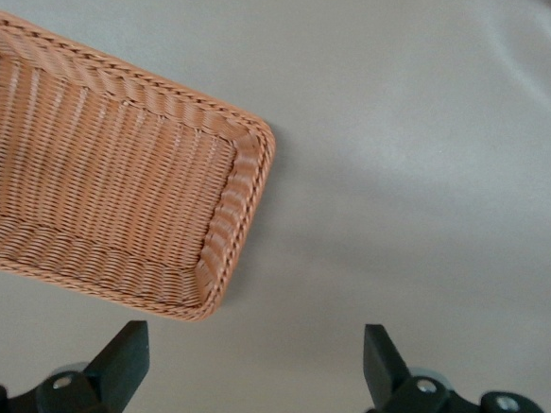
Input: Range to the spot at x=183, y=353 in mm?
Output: 501
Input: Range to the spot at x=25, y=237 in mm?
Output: 416
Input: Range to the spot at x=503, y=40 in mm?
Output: 461
